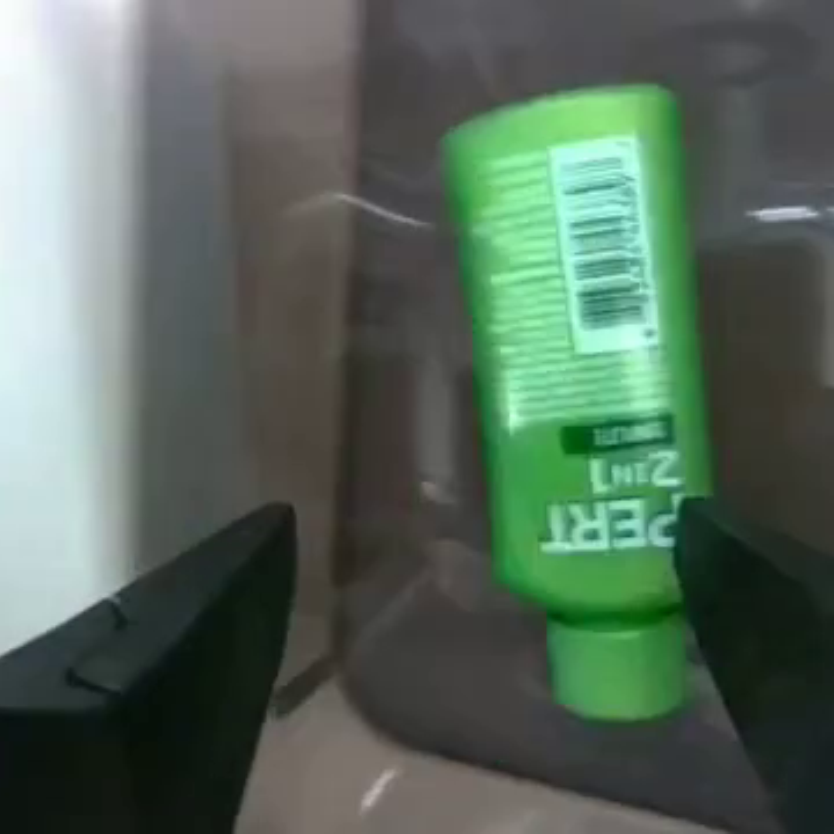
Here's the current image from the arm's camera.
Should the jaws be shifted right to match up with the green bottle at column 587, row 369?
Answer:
yes
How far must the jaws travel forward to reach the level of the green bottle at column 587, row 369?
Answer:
0.016 meters
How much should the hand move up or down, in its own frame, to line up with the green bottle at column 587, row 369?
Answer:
0.021 meters up
